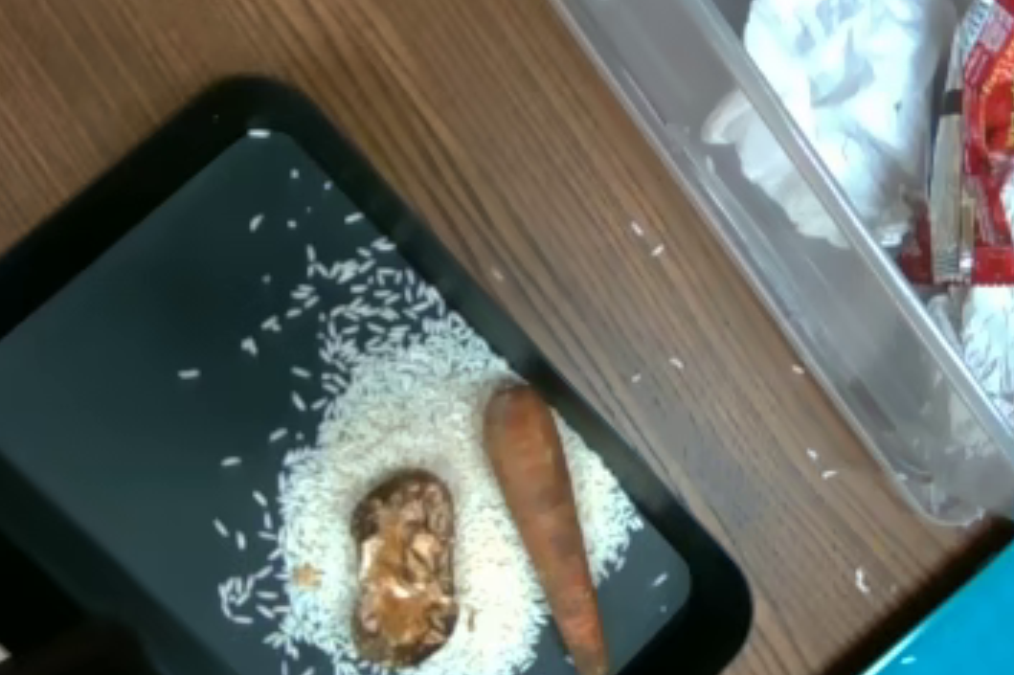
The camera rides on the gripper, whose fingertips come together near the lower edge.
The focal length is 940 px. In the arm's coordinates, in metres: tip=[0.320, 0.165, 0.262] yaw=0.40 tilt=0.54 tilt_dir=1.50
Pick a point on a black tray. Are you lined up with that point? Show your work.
Black tray: pixel (18, 446)
Going straight down, the gripper lands at: (416, 436)
Offset right in the image ≈ -0.134 m
Offset up in the image ≈ -0.002 m
Image right, in the arm's axes = (cos(yaw), sin(yaw)) = (cos(0.40), sin(0.40)) = (0.921, 0.389)
Image up, in the arm's axes = (-sin(yaw), cos(yaw)) = (-0.389, 0.921)
Move = offset right × image right + offset up × image up = -0.134 × (0.921, 0.389) + (-0.002) × (-0.389, 0.921) = (-0.123, -0.054) m
New position = tip + move = (0.320, 0.165) + (-0.123, -0.054) = (0.197, 0.111) m
Distance to move = √((-0.123)² + (-0.054)²) = 0.134 m
Lined up (within 0.02 m)? 0.134 ≥ 0.02, so no
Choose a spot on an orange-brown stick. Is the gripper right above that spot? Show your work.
Orange-brown stick: pixel (524, 446)
Going straight down, the gripper lands at: (416, 436)
Offset right in the image ≈ 0.035 m
Offset up in the image ≈ -0.002 m
Image right, in the arm's axes = (cos(yaw), sin(yaw)) = (cos(0.40), sin(0.40)) = (0.921, 0.389)
Image up, in the arm's axes = (-sin(yaw), cos(yaw)) = (-0.389, 0.921)
Move = offset right × image right + offset up × image up = 0.035 × (0.921, 0.389) + (-0.002) × (-0.389, 0.921) = (0.033, 0.012) m
New position = tip + move = (0.320, 0.165) + (0.033, 0.012) = (0.353, 0.177) m
Distance to move = √(0.033² + 0.012²) = 0.035 m
Lined up (within 0.02 m)? 0.035 ≥ 0.02, so no
